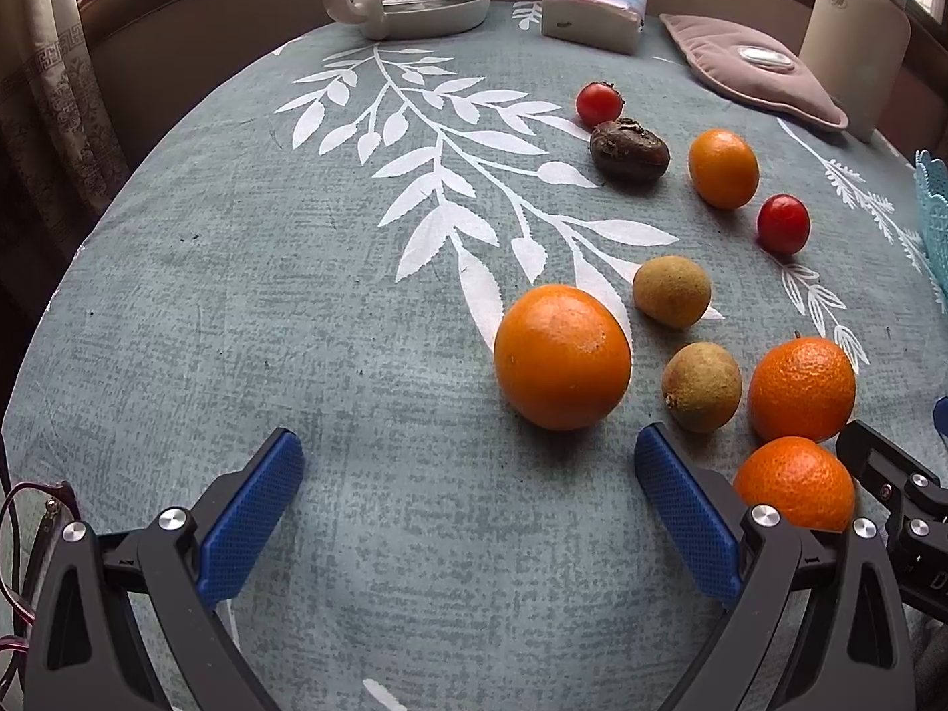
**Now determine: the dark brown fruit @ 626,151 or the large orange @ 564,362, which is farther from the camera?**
the dark brown fruit

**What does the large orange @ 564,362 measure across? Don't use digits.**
four centimetres

